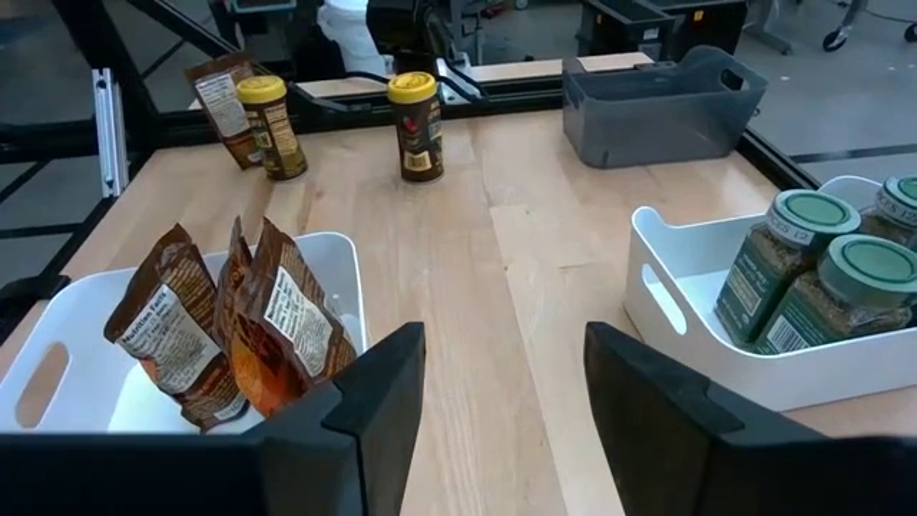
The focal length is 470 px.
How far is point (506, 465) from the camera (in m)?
0.282
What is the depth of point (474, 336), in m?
0.357
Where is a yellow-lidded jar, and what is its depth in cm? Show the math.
Location: (262, 88)
Endpoints: (258, 76), (286, 179)
Span in the image = sqrt((286 - 258)^2 + (179 - 76)^2) = 107 px
Actual span ≈ 11.0 cm
Distance = focal length * actual span / span in the image = 470 * 11.0 / 107 = 48.3 cm
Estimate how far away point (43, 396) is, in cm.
28.0
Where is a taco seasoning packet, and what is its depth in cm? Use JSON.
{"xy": [291, 331], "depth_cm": 25.1}
